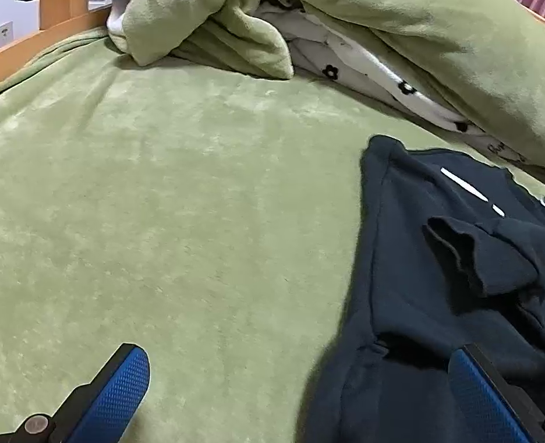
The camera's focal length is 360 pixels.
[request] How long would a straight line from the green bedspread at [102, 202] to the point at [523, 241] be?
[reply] About 33.9 cm, straight-line.
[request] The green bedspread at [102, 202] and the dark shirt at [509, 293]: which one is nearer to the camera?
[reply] The dark shirt, I think.
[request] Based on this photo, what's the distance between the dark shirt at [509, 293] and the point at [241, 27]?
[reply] Around 44.7 cm.
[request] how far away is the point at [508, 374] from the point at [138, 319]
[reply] It's about 24.7 cm.
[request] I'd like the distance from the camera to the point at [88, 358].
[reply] Approximately 17.8 cm.
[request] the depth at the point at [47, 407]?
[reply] The depth is 15.0 cm.
